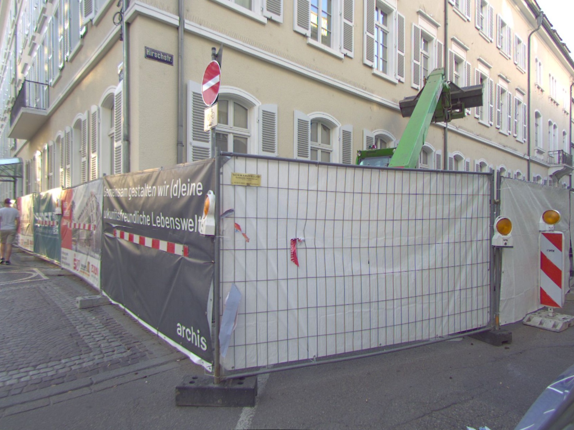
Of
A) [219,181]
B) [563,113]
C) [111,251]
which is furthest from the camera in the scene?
[563,113]

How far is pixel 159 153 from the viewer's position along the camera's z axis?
6365mm

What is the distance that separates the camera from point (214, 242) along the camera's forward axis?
9.82ft

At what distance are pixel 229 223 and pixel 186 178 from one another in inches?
28.5

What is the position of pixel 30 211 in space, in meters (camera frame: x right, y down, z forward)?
(-8.07, -0.09, 10.92)

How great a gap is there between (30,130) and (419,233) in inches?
651

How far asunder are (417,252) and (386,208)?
25.9 inches

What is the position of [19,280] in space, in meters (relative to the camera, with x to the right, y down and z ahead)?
(-5.67, 1.34, 7.34)

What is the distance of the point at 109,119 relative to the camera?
7.83 m

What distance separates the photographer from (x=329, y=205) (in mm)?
3400

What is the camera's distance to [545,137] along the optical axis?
24.6m

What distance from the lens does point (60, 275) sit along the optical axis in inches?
309

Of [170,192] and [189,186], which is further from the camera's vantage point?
[170,192]

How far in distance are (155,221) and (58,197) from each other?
601 centimetres

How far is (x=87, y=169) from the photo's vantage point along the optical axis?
861 cm

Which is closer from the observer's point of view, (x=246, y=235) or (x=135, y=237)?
(x=246, y=235)

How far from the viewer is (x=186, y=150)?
22.0 ft

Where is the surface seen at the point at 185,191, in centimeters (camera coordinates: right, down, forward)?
(-97, -22, 336)

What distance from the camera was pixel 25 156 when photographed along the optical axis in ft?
56.9

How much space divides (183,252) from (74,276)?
563 centimetres

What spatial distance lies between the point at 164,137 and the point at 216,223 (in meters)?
4.13

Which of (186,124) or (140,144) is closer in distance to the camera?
(140,144)

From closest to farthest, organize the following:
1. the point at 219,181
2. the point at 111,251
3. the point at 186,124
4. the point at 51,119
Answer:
the point at 219,181 < the point at 111,251 < the point at 186,124 < the point at 51,119
